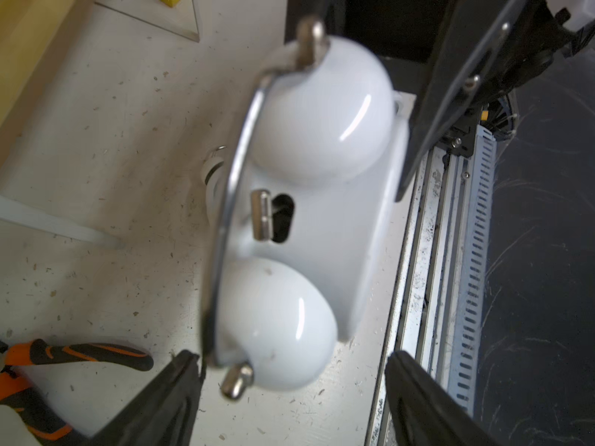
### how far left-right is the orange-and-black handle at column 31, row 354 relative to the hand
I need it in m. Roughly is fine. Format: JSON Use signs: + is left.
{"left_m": 0.24}

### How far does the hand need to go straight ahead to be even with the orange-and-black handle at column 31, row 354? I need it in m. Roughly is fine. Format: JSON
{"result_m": 0.09}

